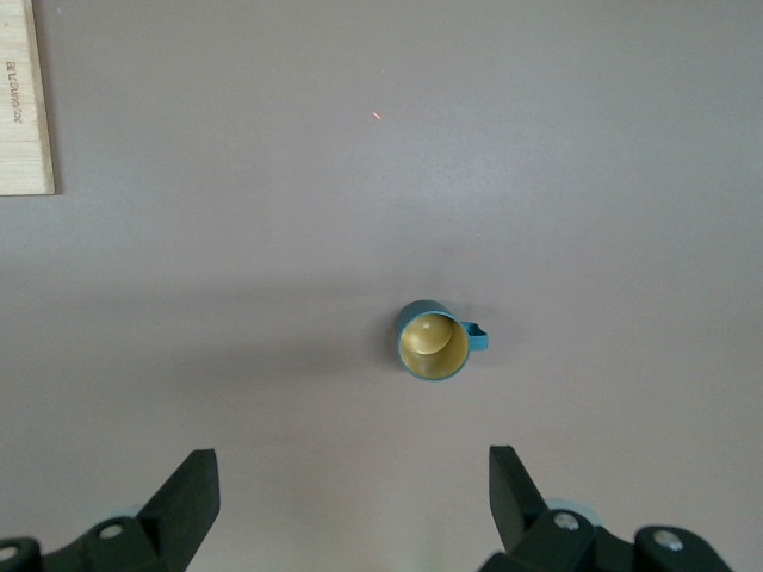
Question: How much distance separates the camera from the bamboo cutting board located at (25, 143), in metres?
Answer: 0.567 m

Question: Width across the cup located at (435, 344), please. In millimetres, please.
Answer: 99 mm

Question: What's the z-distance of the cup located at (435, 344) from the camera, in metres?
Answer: 0.609 m

